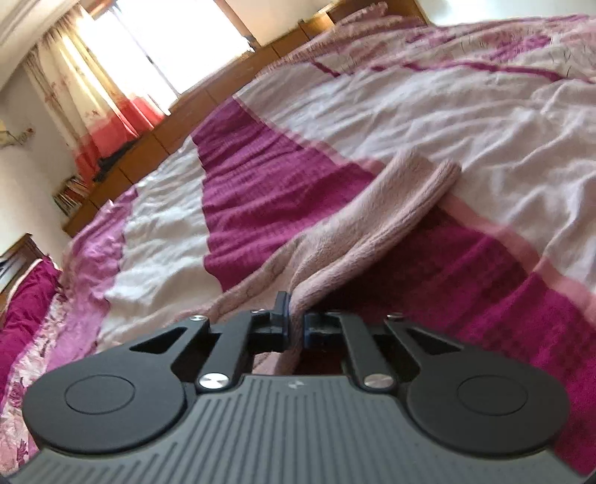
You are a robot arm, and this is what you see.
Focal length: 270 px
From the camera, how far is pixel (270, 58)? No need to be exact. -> 1872 mm
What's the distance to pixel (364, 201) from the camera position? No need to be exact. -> 150 mm
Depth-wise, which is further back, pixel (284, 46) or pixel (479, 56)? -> pixel (284, 46)
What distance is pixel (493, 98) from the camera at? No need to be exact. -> 179 mm
